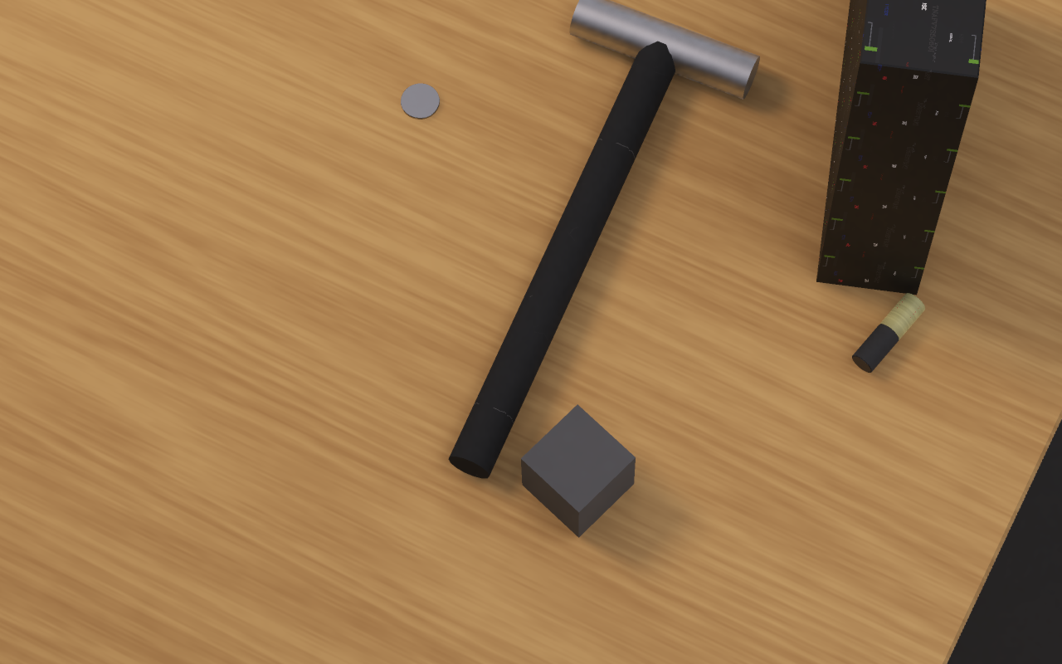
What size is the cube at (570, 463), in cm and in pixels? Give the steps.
Actual span ≈ 5.6 cm
Opposite edges: (544, 436), (612, 505)
Span in the image = √((612 - 544)² + (505 - 436)²) = 97 px
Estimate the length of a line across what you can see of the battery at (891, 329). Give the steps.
Actual span ≈ 5.3 cm
Opposite edges: (859, 367), (918, 298)
Span in the image = √((918 - 859)² + (367 - 298)²) = 91 px
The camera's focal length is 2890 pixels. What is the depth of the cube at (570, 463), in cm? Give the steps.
Distance = focal length · actual span / span in the image = 2890 · 5.6 / 97 = 166.8 cm
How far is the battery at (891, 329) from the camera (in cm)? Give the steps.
Distance = focal length · actual span / span in the image = 2890 · 5.3 / 91 = 168.3 cm
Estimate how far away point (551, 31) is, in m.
1.717
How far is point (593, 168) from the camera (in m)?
1.656
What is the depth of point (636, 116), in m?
1.668
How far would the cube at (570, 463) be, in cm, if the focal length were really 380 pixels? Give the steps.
Distance = focal length · actual span / span in the image = 380 · 5.6 / 97 = 21.9 cm
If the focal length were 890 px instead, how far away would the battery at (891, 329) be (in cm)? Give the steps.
Distance = focal length · actual span / span in the image = 890 · 5.3 / 91 = 51.8 cm
